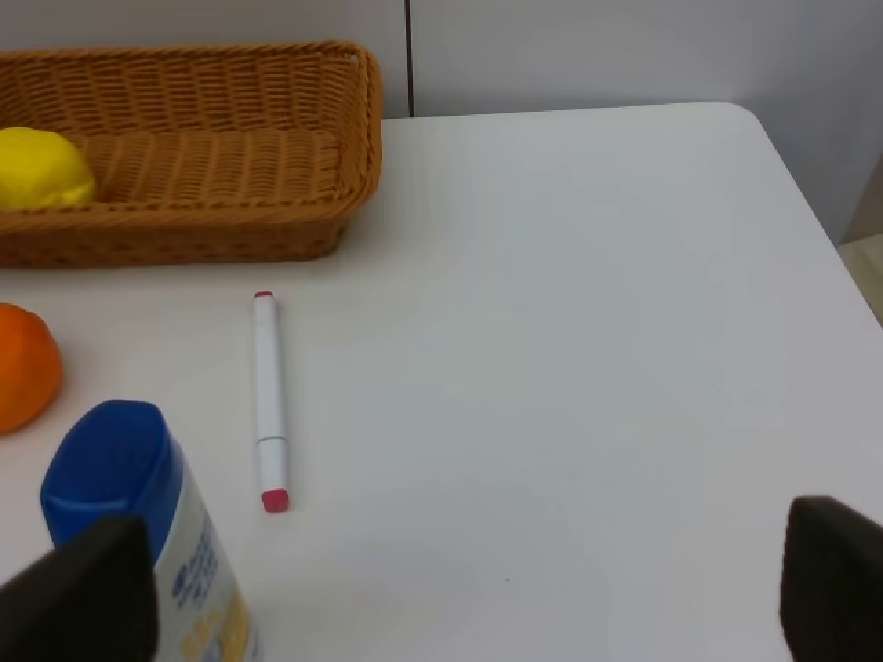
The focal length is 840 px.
Query: Would rotating the camera to the right push the orange at (29, 350) further from the centre of view?
Result: Yes.
Query: In the OpenGL convention, where the camera looks down the negative z axis, which object has the more negative z value, the orange at (29, 350) or the bottle at (117, 462)?
Result: The orange.
Query: Suppose a depth-based mist overlay is applied to the picture. Which of the bottle at (117, 462) or the orange at (29, 350) would be hidden less by the mist?
Result: The bottle.
Query: Judging by the camera image, is 'the gripper is not to the right of the bottle at (117, 462)' true or false?
Result: False.
